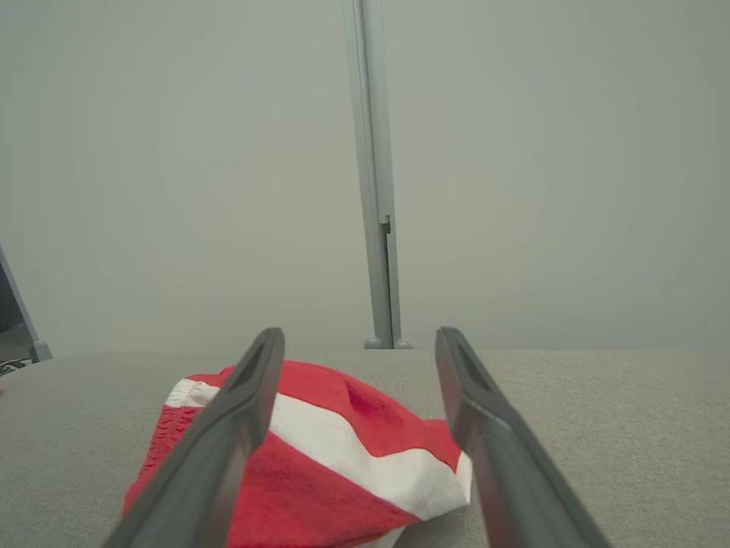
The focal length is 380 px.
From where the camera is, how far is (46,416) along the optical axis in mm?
382

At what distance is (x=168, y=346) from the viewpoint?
91.2 cm

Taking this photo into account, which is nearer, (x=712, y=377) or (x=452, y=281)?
(x=712, y=377)

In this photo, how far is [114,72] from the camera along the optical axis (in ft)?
2.460

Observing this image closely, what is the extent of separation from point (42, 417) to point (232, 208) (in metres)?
0.503

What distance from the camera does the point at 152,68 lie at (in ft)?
2.416

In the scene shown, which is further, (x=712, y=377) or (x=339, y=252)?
(x=339, y=252)

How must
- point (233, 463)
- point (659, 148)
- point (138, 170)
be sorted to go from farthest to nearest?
point (138, 170) → point (659, 148) → point (233, 463)

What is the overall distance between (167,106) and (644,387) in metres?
0.883

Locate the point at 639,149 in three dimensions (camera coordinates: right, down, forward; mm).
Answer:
(430, -195, 609)

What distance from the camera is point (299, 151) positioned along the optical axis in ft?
2.404

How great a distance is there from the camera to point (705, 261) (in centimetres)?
62.5

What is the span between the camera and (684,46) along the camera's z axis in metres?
0.565

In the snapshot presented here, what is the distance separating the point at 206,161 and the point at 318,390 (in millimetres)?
687

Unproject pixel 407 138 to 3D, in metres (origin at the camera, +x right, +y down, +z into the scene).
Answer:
(0.075, -0.237, 0.682)

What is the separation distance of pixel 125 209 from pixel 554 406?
899 mm

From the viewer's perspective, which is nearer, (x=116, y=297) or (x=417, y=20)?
(x=417, y=20)

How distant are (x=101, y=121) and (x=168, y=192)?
19.7 cm

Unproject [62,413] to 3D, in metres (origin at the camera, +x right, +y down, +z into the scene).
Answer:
(-0.331, 0.152, 0.384)

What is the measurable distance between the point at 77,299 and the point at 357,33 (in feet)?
2.936

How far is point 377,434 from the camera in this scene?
21.3 cm

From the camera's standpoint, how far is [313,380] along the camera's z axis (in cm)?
23.1

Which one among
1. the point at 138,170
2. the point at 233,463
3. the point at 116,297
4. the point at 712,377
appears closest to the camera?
the point at 233,463
